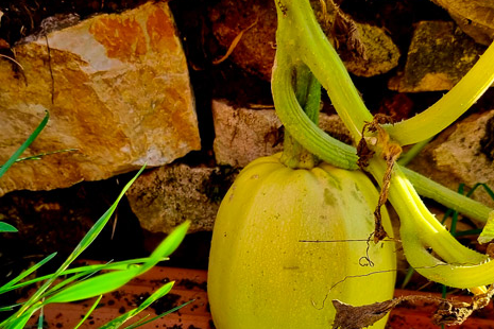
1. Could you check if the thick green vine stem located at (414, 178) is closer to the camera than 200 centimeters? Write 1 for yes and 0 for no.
1
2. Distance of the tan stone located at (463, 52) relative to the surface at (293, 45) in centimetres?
22.4 centimeters
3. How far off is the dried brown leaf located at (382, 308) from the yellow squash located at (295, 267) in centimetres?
10.4 centimeters
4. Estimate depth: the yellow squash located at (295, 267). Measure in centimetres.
87.6 centimeters
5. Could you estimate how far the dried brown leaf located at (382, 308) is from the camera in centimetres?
80.2 centimeters
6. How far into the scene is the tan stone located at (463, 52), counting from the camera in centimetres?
101.3 centimeters
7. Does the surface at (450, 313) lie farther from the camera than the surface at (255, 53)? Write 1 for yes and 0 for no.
0
